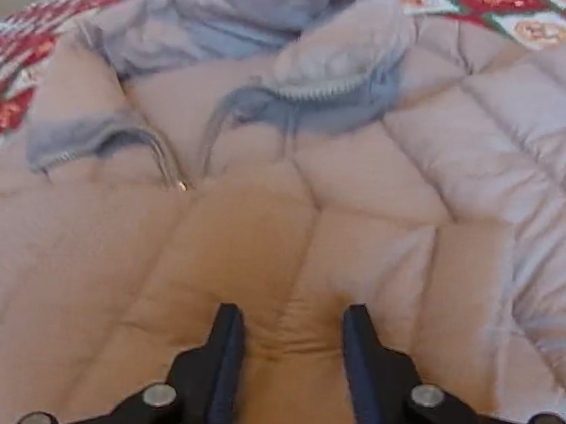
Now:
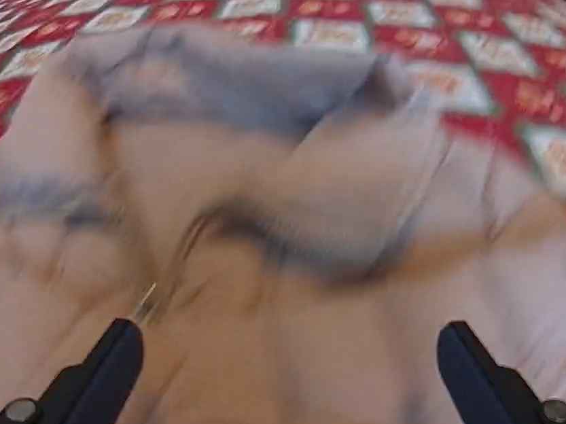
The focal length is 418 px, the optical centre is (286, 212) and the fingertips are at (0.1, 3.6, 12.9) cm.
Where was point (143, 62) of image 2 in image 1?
[144, 26]
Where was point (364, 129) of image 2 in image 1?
[340, 13]
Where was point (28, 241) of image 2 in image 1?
[65, 175]
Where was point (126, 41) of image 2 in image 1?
[126, 10]
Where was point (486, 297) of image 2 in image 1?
[474, 106]
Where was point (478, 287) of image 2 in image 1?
[466, 101]
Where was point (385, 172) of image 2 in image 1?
[360, 27]
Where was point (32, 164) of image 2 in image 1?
[59, 117]
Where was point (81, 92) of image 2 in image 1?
[94, 56]
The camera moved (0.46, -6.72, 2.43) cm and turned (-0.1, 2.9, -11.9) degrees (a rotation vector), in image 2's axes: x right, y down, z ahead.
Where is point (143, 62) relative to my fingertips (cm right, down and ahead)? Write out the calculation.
In image 1: (144, 26)
Lens distortion: too large to triangulate
Depth by eye ≈ 26.9 cm
Right of the camera ≈ -10.1 cm
Down from the camera ≈ -10.6 cm
Offset = (right, down, depth) − fingertips = (-10.1, -10.6, 26.9) − (0.1, 3.6, 12.9) = (-10.2, -14.2, 14.0) cm
Between the fingers? no
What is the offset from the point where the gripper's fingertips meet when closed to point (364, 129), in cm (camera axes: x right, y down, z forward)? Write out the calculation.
In image 1: (340, 13)
Lens distortion: too large to triangulate
Depth by eye ≈ 19.6 cm
Right of the camera ≈ 3.8 cm
Down from the camera ≈ -4.0 cm
Offset = (right, down, depth) − fingertips = (3.8, -4.0, 19.6) − (0.1, 3.6, 12.9) = (3.7, -7.6, 6.7) cm
Between the fingers? no
